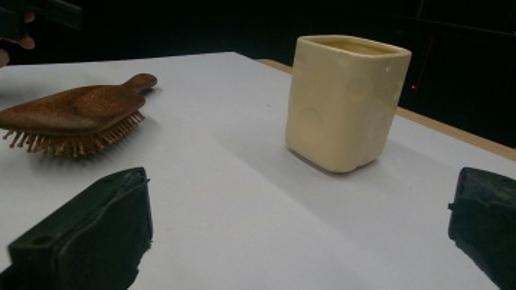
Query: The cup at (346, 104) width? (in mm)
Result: 96 mm
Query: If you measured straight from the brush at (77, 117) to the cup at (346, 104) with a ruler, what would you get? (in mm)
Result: 213 mm
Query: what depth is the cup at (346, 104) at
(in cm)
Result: 25.1 cm
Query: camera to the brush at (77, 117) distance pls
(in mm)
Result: 245 mm
